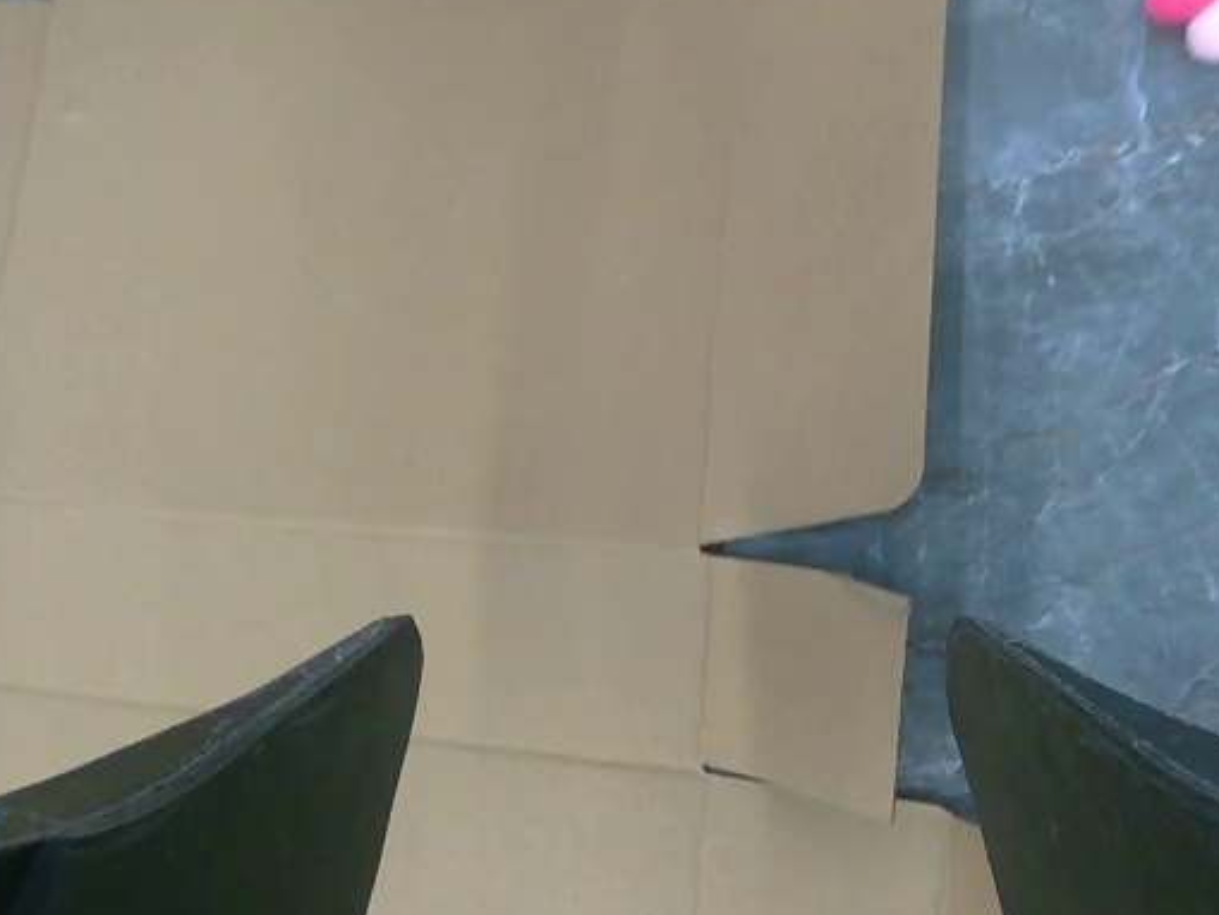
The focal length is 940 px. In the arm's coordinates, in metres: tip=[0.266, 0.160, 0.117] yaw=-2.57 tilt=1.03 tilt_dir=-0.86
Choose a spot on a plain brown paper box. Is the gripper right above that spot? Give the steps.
Plain brown paper box: at (439, 276)
Where the gripper would land: (774, 640)
Gap right in the picture ≈ -0.099 m
Gap up in the picture ≈ 0.110 m
Picture right, in the arm's axes = (cos(yaw), sin(yaw)) = (cos(-2.57), sin(-2.57)) = (-0.841, -0.541)
Picture up, in the arm's axes = (-sin(yaw), cos(yaw)) = (0.541, -0.841)
Move = gap right × picture right + gap up × picture up = -0.099 × (-0.841, -0.541) + 0.110 × (0.541, -0.841) = (0.143, -0.039) m
Target = tip + move = (0.266, 0.160) + (0.143, -0.039) = (0.409, 0.121) m
Length of the move = √(0.143² + (-0.039)²) = 0.148 m
Lined up (within 0.02 m)? 0.148 ≥ 0.02, so no
